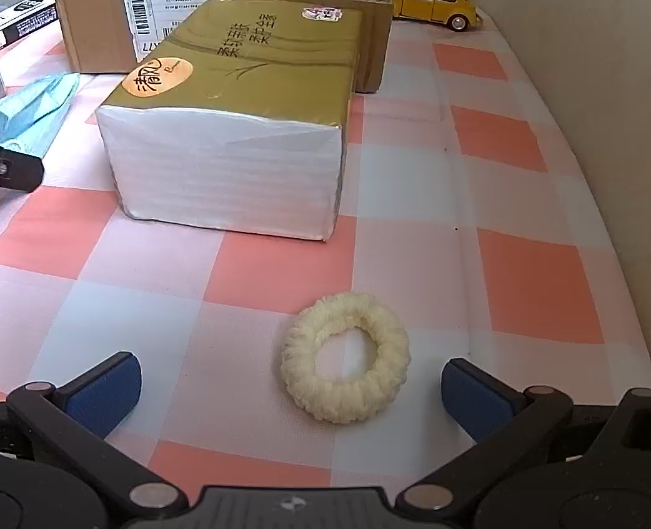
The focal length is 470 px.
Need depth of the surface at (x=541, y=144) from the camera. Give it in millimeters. Approximately 265 millimetres.
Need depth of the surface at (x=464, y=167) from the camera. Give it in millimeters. Approximately 238 millimetres.
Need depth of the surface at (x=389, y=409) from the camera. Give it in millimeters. Approximately 148 millimetres.
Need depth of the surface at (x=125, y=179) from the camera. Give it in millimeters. Approximately 179 millimetres.
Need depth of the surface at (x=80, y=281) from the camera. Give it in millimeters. Approximately 172 millimetres.
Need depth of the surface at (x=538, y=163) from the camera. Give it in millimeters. Approximately 250 millimetres.
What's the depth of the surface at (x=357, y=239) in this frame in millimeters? Roughly 198 millimetres.
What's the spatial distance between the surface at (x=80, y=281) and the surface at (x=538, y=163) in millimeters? roughly 248 millimetres
